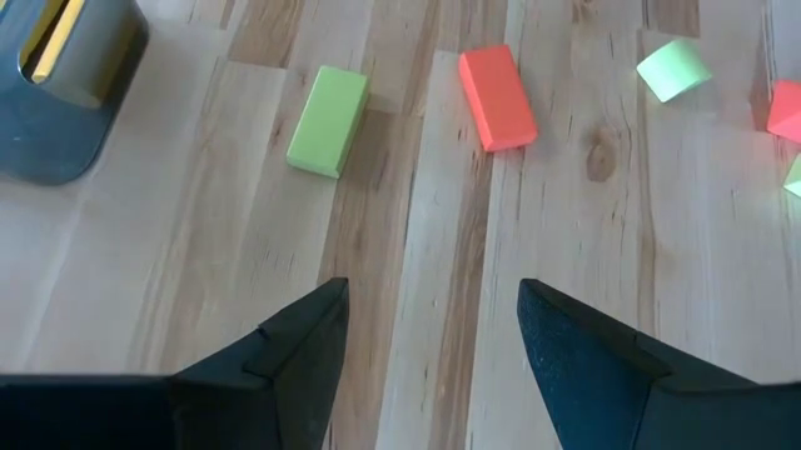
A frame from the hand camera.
The photo shows the red bar at (x=498, y=96), relative to the green bar at (x=328, y=103), on the right.
Gripper direction (vertical, image) to get closer to the green bar at (x=328, y=103): up.
